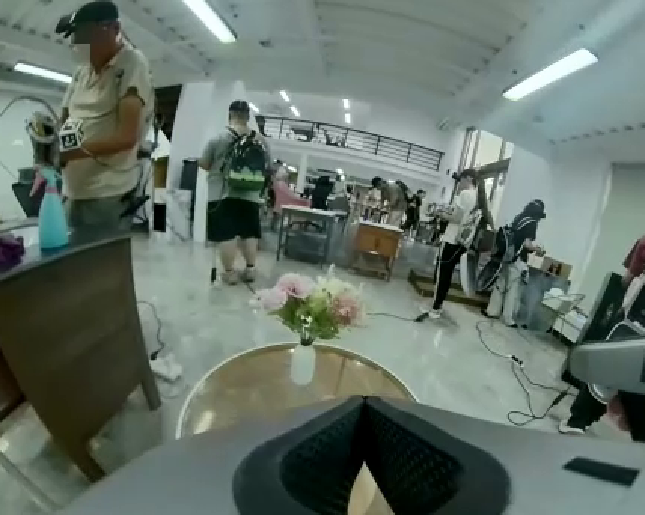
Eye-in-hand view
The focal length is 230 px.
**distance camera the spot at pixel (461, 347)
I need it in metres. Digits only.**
1.62

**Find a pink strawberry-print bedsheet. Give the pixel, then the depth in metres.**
no pink strawberry-print bedsheet in this image

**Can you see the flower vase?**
yes

